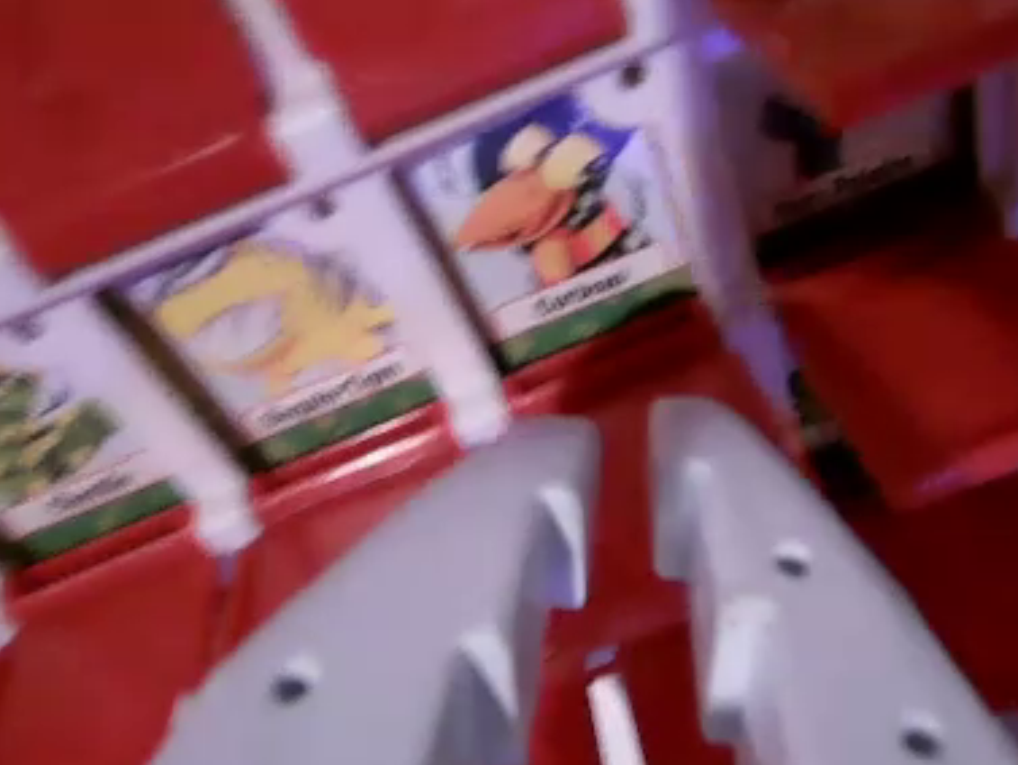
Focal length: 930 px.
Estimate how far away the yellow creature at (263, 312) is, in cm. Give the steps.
True span ≈ 2.0 cm
Endpoints: (195, 279), (364, 363)
Span in the image = √((364 − 195)² + (363 − 279)²) = 189 px
Distance from the camera = focal length × true span ÷ span in the image = 930 × 2.0 ÷ 189 = 9.8 cm
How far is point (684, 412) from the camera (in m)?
0.07
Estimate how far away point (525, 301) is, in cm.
10.6
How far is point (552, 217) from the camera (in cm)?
10.0
